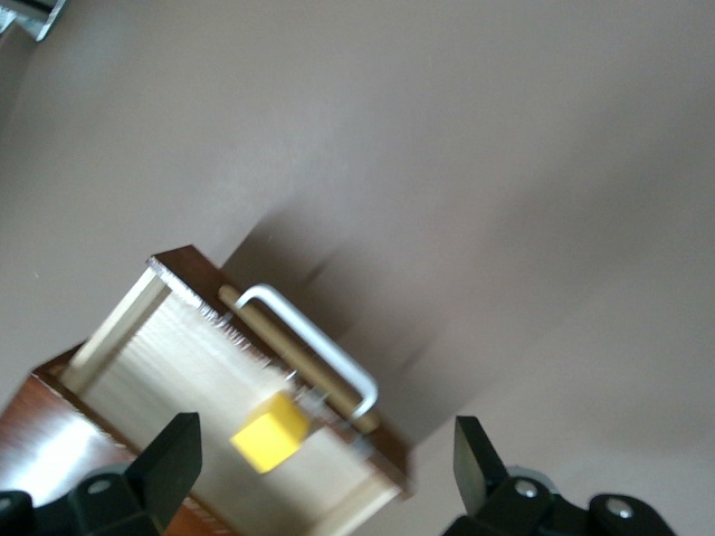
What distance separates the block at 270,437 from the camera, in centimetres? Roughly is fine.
43 centimetres
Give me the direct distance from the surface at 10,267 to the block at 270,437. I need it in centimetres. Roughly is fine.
49 centimetres
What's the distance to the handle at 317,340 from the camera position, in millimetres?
419 millimetres
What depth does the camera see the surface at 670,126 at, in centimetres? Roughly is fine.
46 centimetres
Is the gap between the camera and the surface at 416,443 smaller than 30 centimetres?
nope
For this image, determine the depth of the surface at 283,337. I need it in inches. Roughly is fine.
17 inches
